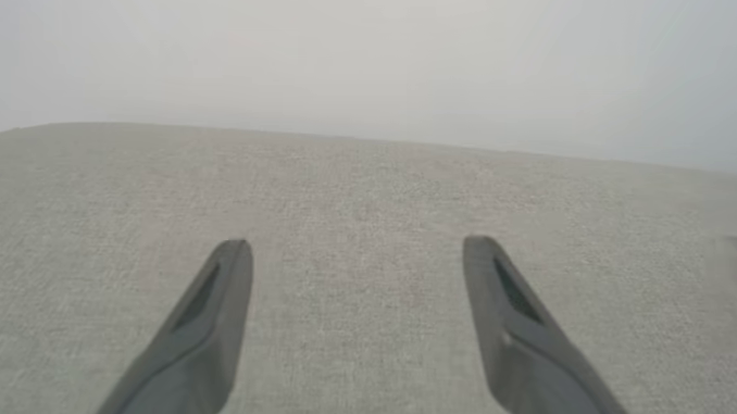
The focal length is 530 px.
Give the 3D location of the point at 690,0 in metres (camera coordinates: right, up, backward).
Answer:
(0.358, 0.230, -0.581)

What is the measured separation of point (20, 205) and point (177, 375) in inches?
12.95

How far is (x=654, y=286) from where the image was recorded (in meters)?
0.306

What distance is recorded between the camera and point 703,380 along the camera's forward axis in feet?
0.828

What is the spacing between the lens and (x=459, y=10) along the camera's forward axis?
1.898 ft

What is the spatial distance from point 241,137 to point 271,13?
19.5 cm

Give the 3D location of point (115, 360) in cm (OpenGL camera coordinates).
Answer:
(-11.4, -6.9, -23.7)

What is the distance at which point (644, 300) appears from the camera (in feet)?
0.964

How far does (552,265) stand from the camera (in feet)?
1.026

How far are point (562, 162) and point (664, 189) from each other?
0.081 meters

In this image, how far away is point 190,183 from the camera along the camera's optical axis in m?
0.367

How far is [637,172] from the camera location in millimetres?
448

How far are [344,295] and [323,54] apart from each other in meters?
0.390

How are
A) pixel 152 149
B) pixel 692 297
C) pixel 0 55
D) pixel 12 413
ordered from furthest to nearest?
pixel 0 55
pixel 152 149
pixel 692 297
pixel 12 413

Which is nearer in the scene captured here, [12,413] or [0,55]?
[12,413]

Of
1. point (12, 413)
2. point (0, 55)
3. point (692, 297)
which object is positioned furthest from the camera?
point (0, 55)

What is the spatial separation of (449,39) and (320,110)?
0.171m

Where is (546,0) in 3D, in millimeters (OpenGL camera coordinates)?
(194, 226, -577)

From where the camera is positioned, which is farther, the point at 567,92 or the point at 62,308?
the point at 567,92

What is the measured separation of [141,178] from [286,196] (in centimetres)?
10.5

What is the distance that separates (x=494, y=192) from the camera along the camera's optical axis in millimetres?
384

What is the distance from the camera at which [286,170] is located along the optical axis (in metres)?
0.394

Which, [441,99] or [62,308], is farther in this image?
[441,99]
